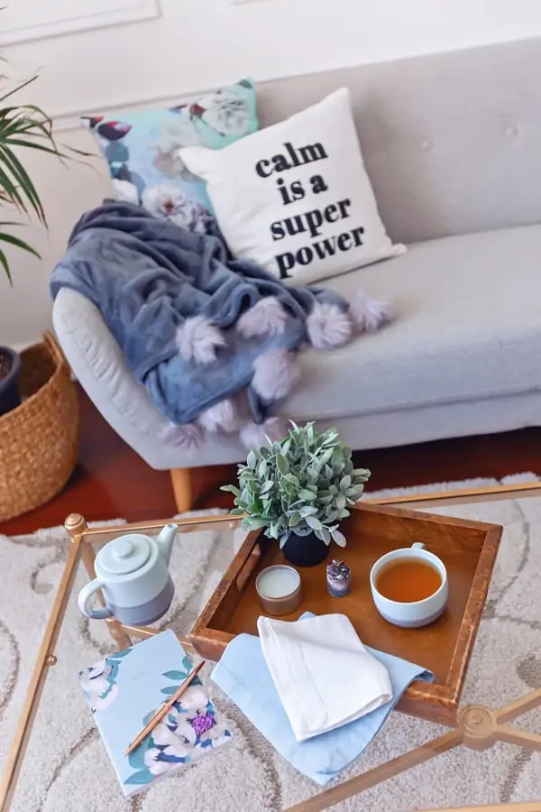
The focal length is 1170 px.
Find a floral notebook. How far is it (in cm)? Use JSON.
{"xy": [140, 700], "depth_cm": 162.9}
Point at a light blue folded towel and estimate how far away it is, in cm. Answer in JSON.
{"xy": [275, 721], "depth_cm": 153.8}
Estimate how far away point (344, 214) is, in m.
2.381
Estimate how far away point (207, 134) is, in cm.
241.4
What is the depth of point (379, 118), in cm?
248.9
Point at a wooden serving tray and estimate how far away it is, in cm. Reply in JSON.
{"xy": [358, 604], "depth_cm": 167.5}
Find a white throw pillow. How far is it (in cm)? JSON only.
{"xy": [298, 196], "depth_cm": 234.7}
